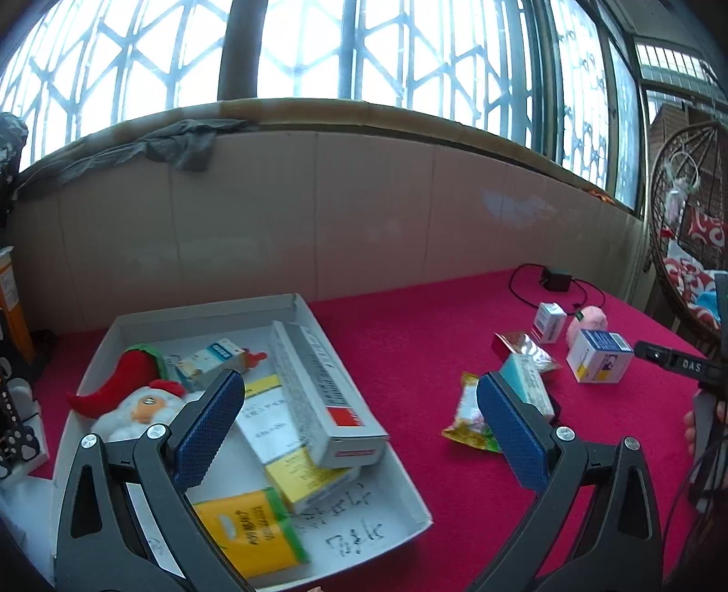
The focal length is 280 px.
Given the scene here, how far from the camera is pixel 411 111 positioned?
0.400 m

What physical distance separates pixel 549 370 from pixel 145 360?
419 mm

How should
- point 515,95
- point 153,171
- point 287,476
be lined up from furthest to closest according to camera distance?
point 515,95
point 153,171
point 287,476

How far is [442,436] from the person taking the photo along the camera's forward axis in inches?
8.52

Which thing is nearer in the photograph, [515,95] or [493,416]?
[493,416]

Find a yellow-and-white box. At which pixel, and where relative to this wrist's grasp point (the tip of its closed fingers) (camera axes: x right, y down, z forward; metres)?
(291, 456), offset (-0.047, 0.073, 0.036)

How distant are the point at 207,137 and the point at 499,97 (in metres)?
0.892

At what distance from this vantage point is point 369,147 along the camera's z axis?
36.8 centimetres

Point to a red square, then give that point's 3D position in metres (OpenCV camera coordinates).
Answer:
[343, 416], at (-0.011, 0.076, 0.170)

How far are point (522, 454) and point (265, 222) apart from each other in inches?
14.64

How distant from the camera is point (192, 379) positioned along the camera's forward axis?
21.5cm

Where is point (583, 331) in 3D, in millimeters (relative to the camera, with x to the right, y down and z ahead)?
(287, 41, 274)

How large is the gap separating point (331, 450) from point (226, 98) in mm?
527

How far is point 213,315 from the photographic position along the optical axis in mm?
320

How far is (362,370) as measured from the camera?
0.296m

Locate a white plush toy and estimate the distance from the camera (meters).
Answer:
(137, 412), 0.133 meters

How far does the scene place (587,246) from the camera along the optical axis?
81.3 centimetres

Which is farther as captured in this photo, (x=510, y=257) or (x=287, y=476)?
(x=510, y=257)

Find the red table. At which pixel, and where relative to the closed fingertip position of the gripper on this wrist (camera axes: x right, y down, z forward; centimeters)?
(410, 328), offset (6.7, 0.5, 24.3)

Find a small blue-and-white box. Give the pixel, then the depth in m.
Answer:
(212,364), 0.236 m

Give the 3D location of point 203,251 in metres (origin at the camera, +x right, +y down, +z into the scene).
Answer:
(-0.212, -0.064, 0.334)

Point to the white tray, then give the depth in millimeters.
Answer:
(383, 505), 157 millimeters

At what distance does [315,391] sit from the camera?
190mm
